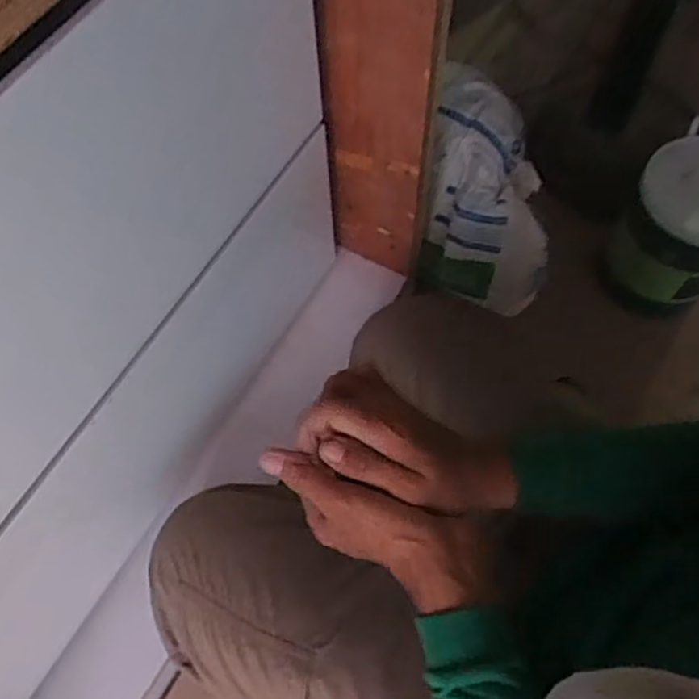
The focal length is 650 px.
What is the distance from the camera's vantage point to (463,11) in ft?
4.074

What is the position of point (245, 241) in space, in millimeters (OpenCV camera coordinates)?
(-140, -145, 872)

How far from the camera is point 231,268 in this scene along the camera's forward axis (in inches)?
35.82

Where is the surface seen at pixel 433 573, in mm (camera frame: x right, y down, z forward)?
(57, 153, 442)

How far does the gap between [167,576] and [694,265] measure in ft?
2.526

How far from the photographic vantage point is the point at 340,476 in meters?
0.465

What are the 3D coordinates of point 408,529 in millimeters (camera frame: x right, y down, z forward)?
(41, 124, 446)

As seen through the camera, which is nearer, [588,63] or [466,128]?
[466,128]

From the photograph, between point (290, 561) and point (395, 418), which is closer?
point (395, 418)

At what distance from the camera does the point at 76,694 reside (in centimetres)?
75.2

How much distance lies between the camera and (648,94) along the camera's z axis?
101.4cm

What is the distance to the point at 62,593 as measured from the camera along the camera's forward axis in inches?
28.77

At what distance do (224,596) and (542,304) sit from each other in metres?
0.676

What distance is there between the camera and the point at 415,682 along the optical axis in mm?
511

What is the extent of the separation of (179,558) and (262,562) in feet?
0.331

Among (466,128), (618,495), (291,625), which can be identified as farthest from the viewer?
(466,128)

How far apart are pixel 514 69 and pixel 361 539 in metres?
1.357

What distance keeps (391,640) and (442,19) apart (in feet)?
1.813

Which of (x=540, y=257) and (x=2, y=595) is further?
(x=540, y=257)

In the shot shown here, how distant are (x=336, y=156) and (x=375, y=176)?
0.056m

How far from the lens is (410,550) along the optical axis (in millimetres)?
444

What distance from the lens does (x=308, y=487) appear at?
1.515 feet

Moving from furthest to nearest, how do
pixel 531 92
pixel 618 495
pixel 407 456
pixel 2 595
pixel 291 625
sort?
pixel 531 92
pixel 2 595
pixel 291 625
pixel 618 495
pixel 407 456
